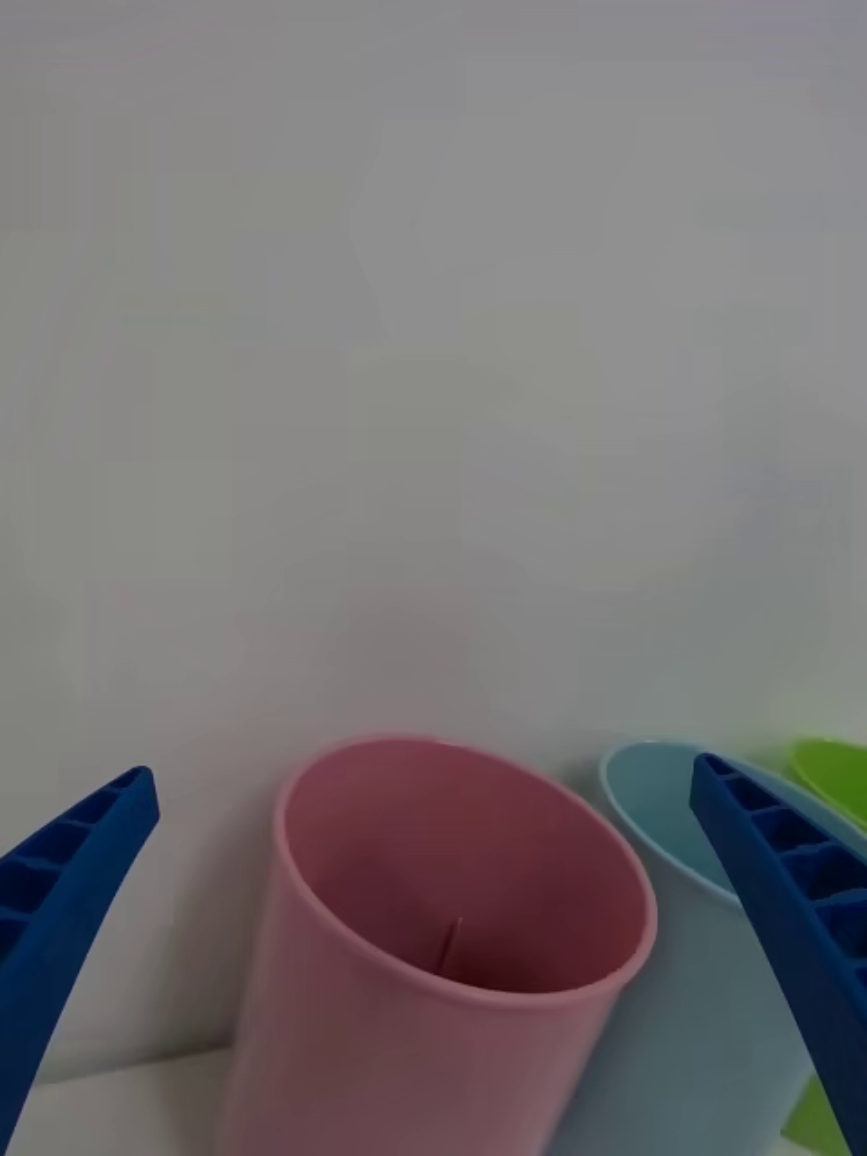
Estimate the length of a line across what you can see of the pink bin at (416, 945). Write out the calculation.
True size ≈ 13.9 cm
Opposite edges: (260, 936), (616, 996)
Size in pixels = √((616 − 260)² + (996 − 936)²) = 361 px
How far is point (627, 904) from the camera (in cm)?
31.0
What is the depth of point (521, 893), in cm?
37.4
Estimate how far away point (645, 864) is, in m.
0.34
